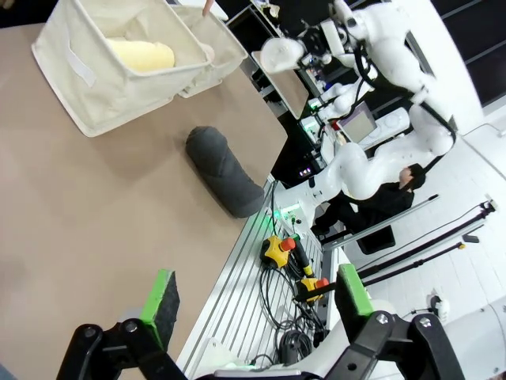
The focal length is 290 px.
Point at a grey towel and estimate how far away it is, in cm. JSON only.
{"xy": [225, 170], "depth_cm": 55.7}
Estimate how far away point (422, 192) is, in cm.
325.7
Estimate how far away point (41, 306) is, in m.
0.23
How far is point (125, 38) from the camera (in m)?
0.55
